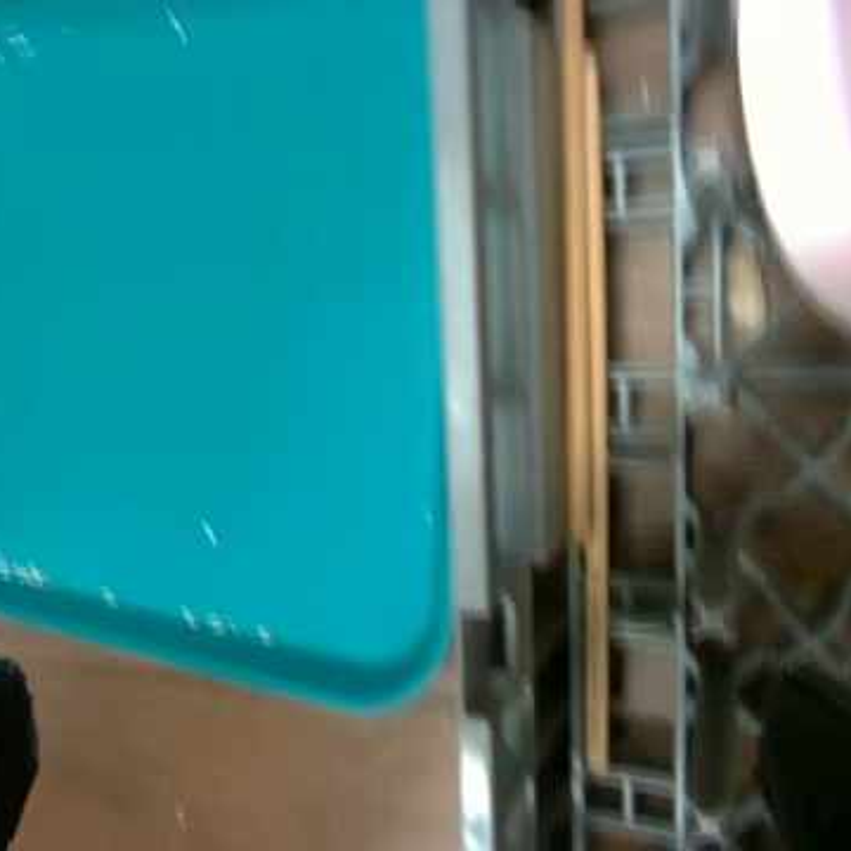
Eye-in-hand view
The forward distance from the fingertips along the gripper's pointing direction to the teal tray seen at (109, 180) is 29.8cm.
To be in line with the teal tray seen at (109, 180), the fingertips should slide 13.5cm to the left.
